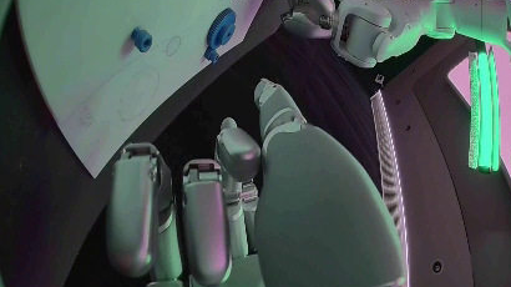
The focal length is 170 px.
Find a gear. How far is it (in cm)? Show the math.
Pixel: (221, 31)
Opposite edges: (209, 47), (233, 11)
Apparent size = sqrt((233 - 209)^2 + (47 - 11)^2) = 43 px
Real size ≈ 6.1 cm
Depth = focal length * real size / apparent size = 170 * 6.1 / 43 = 24.1 cm
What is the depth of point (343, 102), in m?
1.897
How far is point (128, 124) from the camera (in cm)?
16.2
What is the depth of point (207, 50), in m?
0.245
